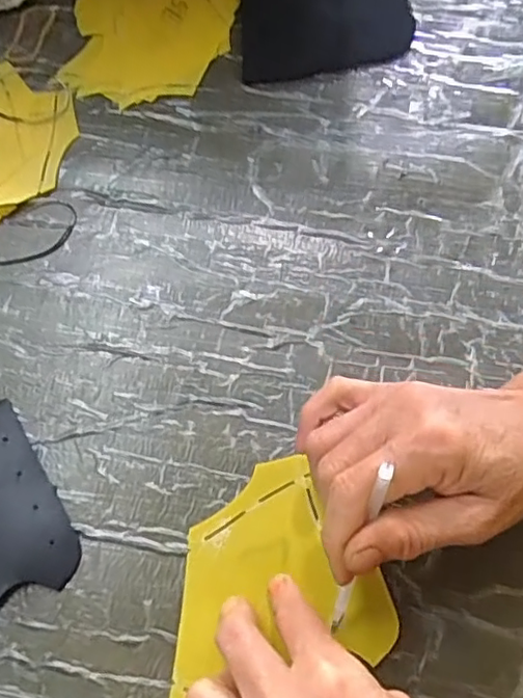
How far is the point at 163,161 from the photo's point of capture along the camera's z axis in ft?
1.364

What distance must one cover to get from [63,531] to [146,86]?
0.302 m

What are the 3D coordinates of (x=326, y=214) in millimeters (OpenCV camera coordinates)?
(41, -85, 401)

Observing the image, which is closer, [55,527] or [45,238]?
[55,527]

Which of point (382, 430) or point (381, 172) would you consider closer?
point (382, 430)

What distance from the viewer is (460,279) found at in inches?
14.93

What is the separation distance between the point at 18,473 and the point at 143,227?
6.48 inches

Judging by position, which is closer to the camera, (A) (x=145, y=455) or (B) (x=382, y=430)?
(B) (x=382, y=430)

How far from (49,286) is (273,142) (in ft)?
0.566

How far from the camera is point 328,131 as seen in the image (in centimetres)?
42.7

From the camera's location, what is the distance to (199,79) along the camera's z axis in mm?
443

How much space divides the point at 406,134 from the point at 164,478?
10.78 inches

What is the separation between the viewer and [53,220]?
1.312ft

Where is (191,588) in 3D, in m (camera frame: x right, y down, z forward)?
(-0.035, 0.119, 0.310)

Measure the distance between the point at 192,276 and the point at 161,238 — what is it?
0.113 ft

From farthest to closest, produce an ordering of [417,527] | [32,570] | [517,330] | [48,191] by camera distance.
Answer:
[48,191], [517,330], [32,570], [417,527]

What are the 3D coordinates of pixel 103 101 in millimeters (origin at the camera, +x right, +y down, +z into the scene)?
(-108, -169, 439)

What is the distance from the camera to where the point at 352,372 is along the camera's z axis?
1.183 ft

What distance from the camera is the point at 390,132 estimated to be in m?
0.426

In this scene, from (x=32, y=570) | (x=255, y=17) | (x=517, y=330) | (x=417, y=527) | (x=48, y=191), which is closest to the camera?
(x=417, y=527)

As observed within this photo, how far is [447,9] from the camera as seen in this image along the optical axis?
470mm

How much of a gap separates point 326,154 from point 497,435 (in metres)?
0.237

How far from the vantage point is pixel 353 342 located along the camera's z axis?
366 mm
